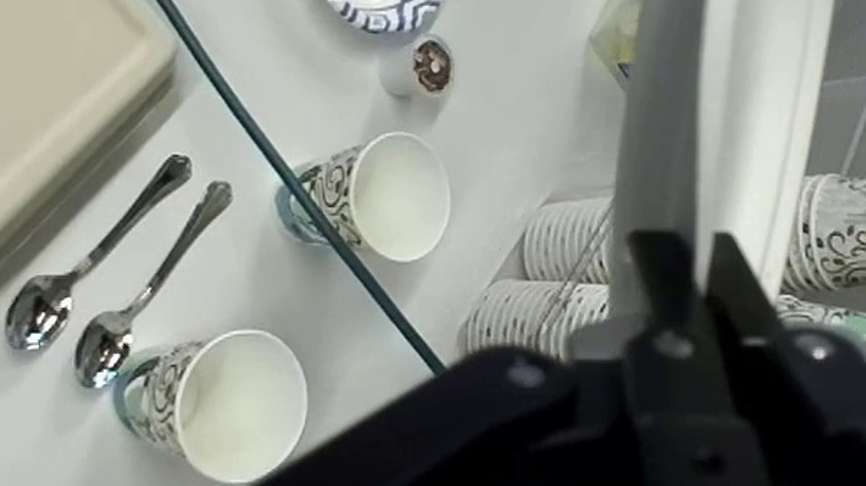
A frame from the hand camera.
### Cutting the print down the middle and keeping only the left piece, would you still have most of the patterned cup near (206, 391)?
yes

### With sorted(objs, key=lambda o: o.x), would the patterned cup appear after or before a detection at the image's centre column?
before

